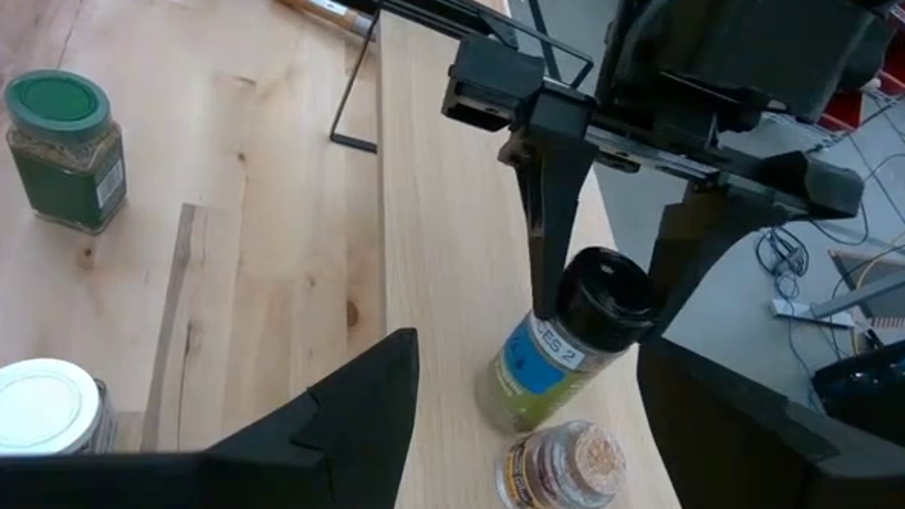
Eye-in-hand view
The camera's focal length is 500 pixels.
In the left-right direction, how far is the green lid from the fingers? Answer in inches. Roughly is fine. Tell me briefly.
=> Should be 10 in to the left.
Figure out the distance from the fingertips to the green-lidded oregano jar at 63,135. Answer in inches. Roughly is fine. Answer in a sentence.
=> The green-lidded oregano jar at 63,135 is 12 in away.
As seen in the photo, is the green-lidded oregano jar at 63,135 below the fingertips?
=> No.
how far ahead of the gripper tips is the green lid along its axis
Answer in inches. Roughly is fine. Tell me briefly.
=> Approximately 8 in.
